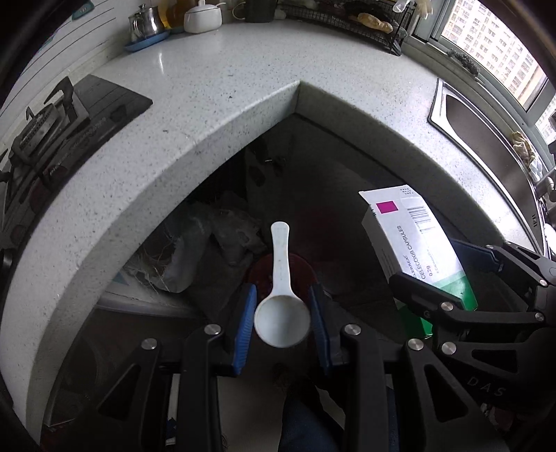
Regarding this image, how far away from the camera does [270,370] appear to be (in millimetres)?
748

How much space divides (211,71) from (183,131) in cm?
13.2

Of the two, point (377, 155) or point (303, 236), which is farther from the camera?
point (303, 236)

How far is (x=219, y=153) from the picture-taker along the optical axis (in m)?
0.189

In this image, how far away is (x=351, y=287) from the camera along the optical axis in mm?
630

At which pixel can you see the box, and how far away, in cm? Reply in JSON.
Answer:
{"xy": [414, 240], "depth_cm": 13.4}

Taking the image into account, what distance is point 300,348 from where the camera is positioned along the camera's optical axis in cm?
79.4

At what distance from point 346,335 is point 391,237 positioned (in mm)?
93

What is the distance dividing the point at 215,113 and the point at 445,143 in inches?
10.89

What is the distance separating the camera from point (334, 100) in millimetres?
202

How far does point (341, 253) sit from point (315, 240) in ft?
0.250

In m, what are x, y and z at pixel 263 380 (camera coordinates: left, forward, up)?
(0.071, 0.727, -0.606)

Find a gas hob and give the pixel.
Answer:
(51, 128)

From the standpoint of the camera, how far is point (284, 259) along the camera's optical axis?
5.28 inches

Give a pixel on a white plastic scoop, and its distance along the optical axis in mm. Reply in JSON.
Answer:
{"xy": [281, 288], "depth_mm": 122}

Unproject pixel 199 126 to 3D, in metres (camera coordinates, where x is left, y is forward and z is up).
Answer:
(0.071, 0.161, 0.094)

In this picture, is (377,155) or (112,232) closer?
(112,232)

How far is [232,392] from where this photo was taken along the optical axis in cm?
69.1

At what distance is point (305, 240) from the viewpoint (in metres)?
0.579

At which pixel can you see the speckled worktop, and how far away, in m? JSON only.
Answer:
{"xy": [195, 101], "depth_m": 0.176}

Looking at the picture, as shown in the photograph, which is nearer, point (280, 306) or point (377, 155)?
point (280, 306)
